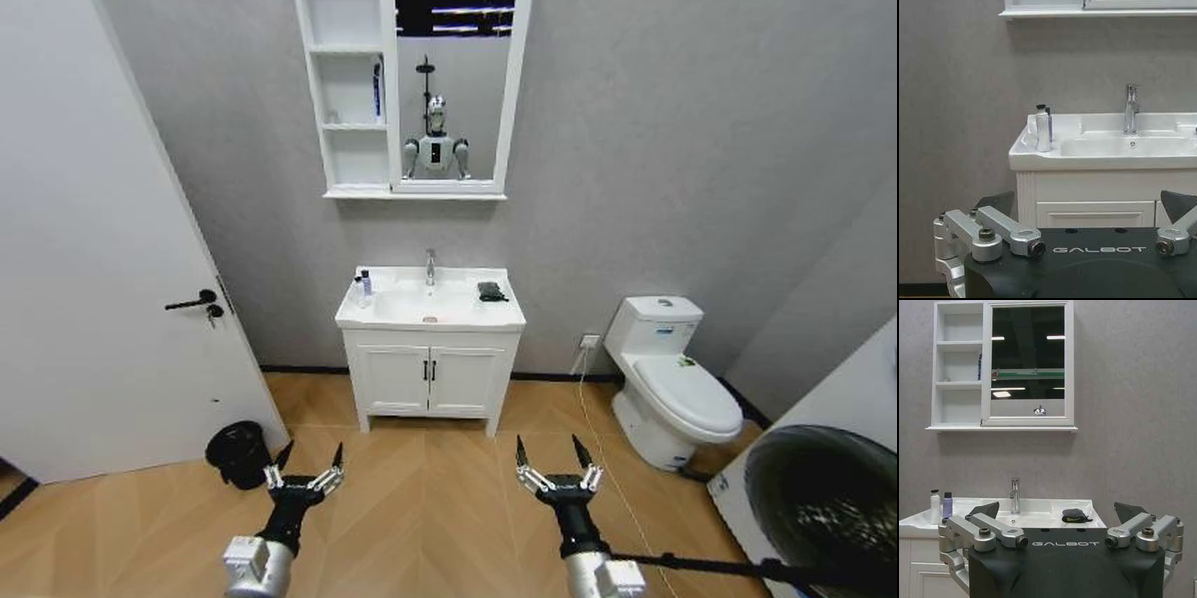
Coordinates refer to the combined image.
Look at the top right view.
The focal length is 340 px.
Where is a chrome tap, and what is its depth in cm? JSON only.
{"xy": [1131, 107], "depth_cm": 126.6}
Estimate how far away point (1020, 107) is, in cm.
134.7
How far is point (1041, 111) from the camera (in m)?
1.012
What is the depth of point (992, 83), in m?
1.329
